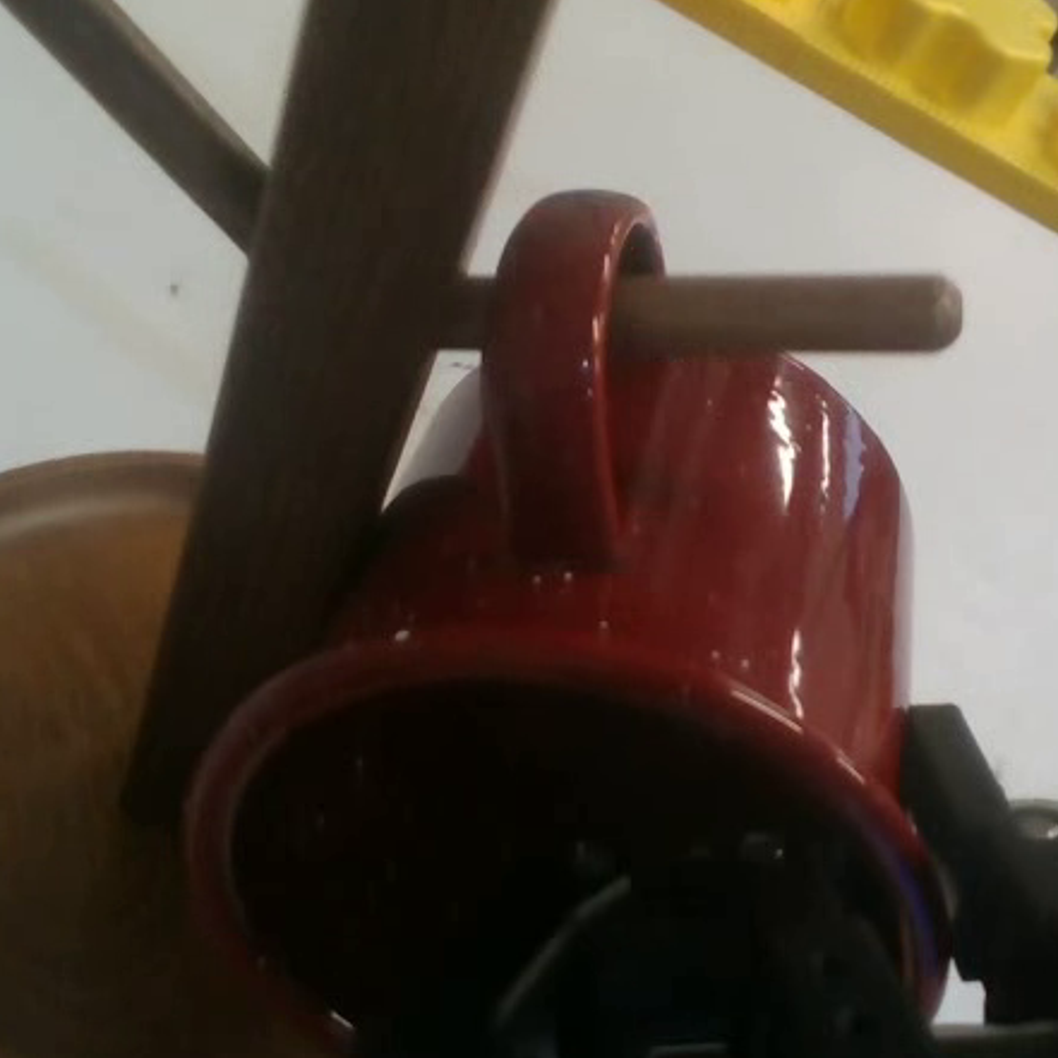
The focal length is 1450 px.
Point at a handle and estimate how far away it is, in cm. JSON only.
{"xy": [562, 375], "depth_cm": 13.6}
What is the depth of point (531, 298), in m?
0.138
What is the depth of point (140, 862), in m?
0.247
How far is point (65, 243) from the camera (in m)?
0.359
